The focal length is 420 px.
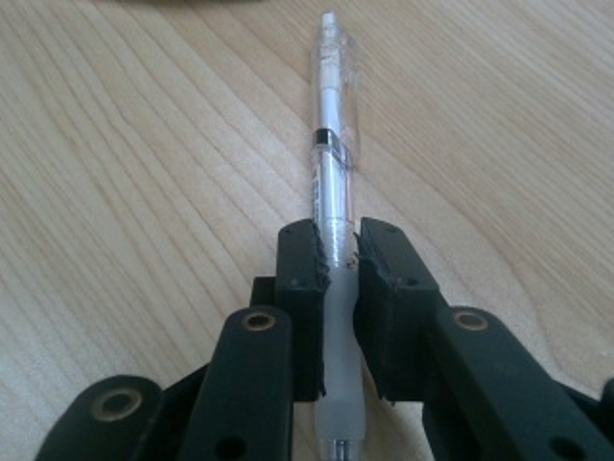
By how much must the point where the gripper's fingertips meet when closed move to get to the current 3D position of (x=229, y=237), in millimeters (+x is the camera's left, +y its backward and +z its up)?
(29, -7, 4)

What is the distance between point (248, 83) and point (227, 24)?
31mm

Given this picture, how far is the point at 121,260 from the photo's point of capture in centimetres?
11.8

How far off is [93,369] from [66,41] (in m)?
0.124

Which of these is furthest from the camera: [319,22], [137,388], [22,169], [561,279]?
[319,22]

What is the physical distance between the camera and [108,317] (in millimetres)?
112

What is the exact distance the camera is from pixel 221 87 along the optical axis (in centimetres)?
14.3

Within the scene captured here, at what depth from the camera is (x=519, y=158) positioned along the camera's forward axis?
0.128 meters

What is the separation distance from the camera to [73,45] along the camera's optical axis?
0.154 metres

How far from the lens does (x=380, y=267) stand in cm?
7.8

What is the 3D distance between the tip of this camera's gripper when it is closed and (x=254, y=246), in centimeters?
2.3

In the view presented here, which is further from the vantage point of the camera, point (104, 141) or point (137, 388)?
point (104, 141)

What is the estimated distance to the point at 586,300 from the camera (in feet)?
0.359

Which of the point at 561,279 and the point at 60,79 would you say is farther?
the point at 60,79

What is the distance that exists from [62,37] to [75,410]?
0.507ft

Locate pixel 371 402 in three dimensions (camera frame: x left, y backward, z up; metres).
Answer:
(-0.013, -0.086, -0.035)

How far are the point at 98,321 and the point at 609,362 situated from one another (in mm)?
131

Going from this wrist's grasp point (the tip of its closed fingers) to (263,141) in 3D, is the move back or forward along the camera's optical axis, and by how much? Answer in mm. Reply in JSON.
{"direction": "forward", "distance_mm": 21}

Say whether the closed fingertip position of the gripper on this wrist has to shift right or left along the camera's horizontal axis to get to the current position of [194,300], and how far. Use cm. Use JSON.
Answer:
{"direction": "left", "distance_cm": 3.8}

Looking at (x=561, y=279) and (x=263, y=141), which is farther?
(x=263, y=141)

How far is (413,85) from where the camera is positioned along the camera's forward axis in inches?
5.54

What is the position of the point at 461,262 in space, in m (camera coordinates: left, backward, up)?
(-0.042, -0.115, -0.009)

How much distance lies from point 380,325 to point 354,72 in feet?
0.327

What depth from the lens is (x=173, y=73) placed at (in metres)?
0.146

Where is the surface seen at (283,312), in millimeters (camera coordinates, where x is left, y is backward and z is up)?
(4, -69, -13)

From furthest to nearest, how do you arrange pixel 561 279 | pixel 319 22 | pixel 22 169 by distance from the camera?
pixel 319 22 → pixel 22 169 → pixel 561 279
